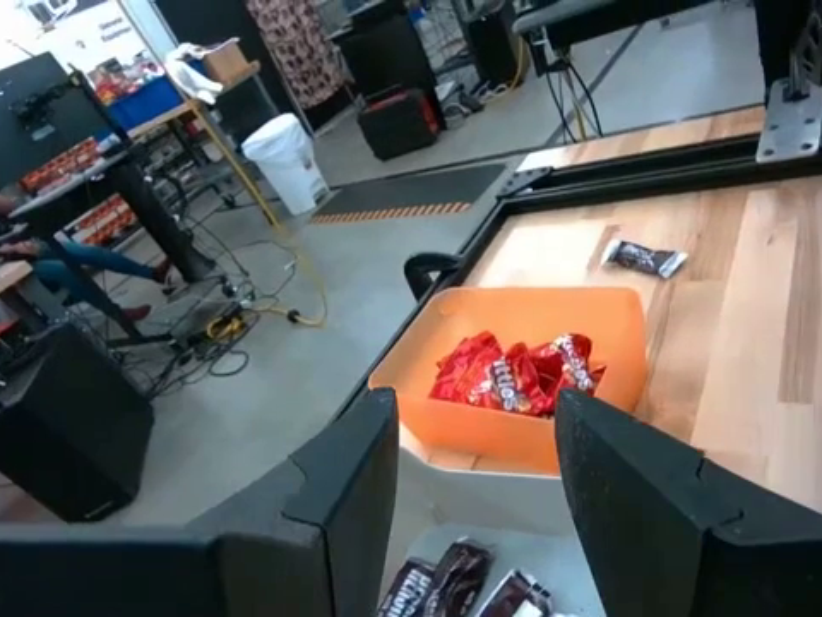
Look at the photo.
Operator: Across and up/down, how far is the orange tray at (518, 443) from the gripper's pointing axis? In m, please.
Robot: Right 0.046 metres / down 0.142 metres.
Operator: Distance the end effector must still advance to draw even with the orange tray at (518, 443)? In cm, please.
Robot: 20.8 centimetres.
